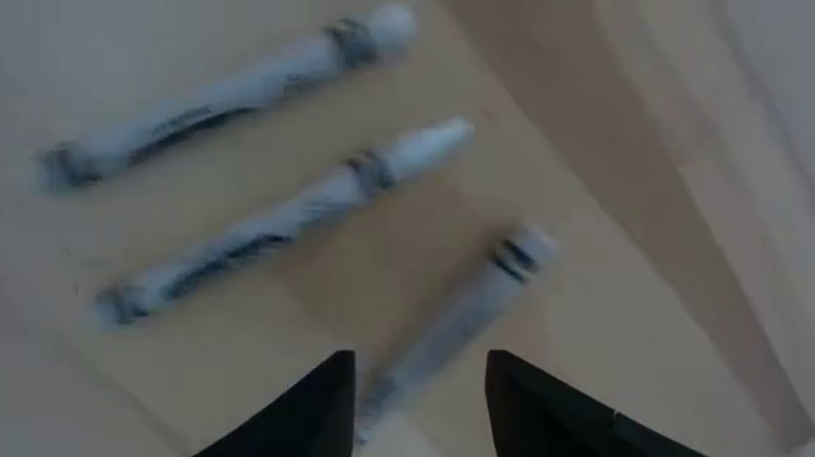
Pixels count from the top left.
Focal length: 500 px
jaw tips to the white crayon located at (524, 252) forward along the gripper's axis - 0.018 meters
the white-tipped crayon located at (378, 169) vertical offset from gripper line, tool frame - up 0.040 meters
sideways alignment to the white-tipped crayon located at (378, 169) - left 0.011 meters
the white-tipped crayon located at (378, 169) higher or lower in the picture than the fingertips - higher
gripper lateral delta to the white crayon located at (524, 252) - right 0.024 meters
